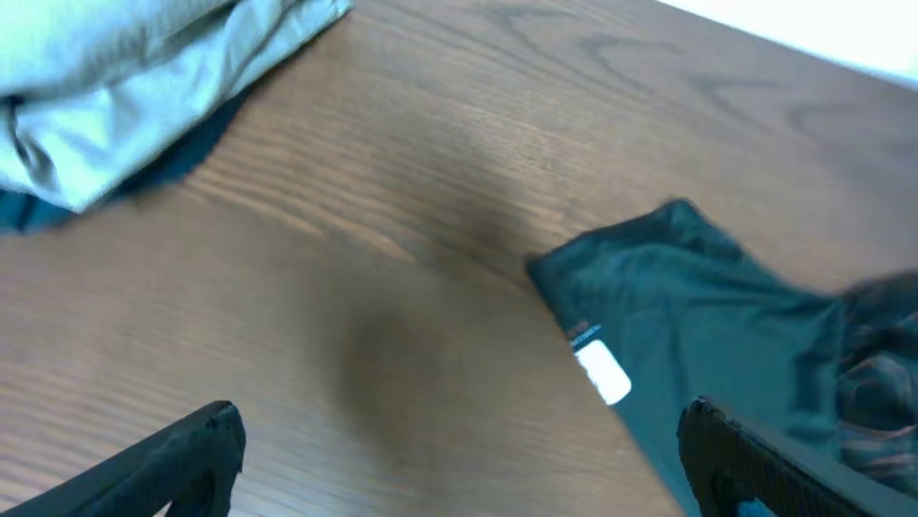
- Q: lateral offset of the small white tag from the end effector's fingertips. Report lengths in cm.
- Right by 9.2 centimetres.
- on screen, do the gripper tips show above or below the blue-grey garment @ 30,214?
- Below.
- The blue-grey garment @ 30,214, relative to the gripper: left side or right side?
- Left.
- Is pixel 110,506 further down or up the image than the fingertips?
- Down.
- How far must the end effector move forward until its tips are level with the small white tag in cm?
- Around 16.1 centimetres.
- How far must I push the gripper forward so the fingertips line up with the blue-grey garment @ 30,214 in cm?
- Around 16.0 centimetres.
